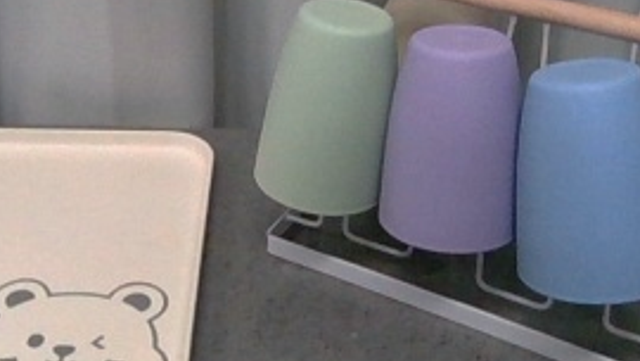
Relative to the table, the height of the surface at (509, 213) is 8.4 cm.
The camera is 37.1 cm above the table.
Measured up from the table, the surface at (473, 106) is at 14.3 cm.
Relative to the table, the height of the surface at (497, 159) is 11.5 cm.
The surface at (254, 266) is 0.0 cm above the table.
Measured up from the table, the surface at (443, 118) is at 13.5 cm.
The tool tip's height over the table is 30.1 cm.
